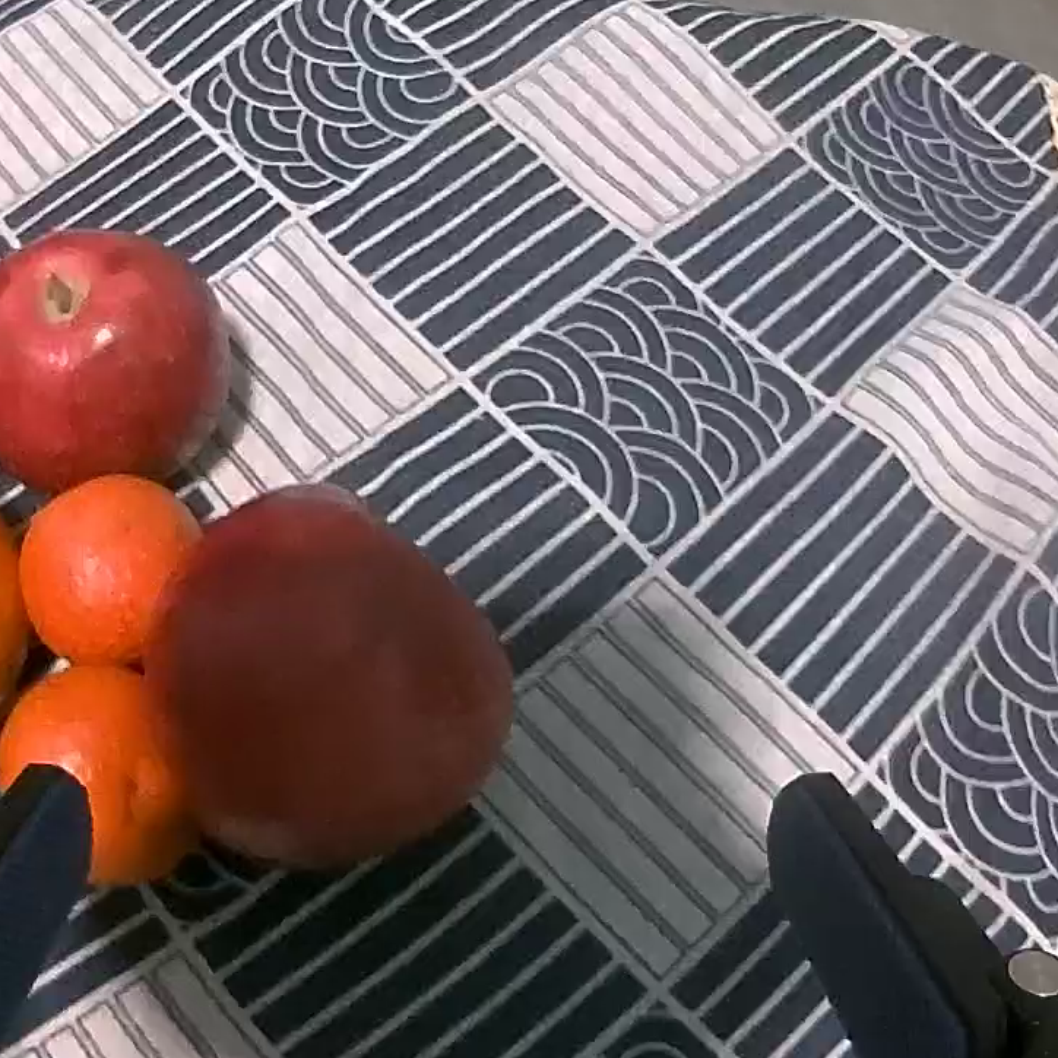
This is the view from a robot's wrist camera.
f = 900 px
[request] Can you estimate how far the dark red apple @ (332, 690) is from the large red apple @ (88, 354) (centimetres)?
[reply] Approx. 9.7 centimetres.
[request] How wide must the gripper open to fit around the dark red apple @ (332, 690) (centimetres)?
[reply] Approx. 5.9 centimetres.
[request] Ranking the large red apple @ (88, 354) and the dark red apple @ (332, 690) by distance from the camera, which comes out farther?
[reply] The large red apple.
